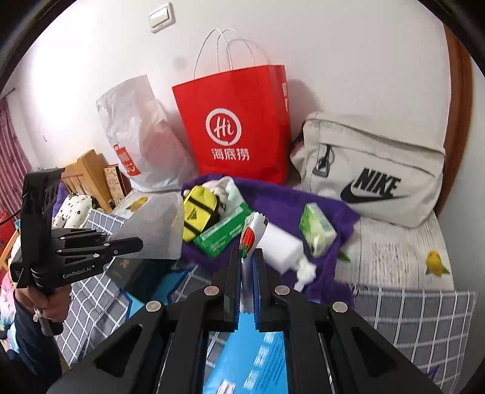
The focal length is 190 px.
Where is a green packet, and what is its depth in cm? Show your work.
Pixel: (224, 230)
Edges: (218, 221), (233, 240)
Size in the image = √((233 − 218)² + (240 − 221)²) = 24 px
Physical size ≈ 4.5 cm
Depth = focal length × physical size ÷ size in the image = 190 × 4.5 ÷ 24 = 35.6 cm
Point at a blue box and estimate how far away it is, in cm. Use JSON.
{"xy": [257, 358], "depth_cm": 14.1}
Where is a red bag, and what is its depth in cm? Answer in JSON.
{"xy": [236, 124], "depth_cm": 34.9}
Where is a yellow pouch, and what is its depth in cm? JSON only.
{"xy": [199, 212], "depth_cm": 35.0}
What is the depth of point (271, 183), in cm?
39.2
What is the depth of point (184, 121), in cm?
39.3
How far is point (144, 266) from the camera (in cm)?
25.2
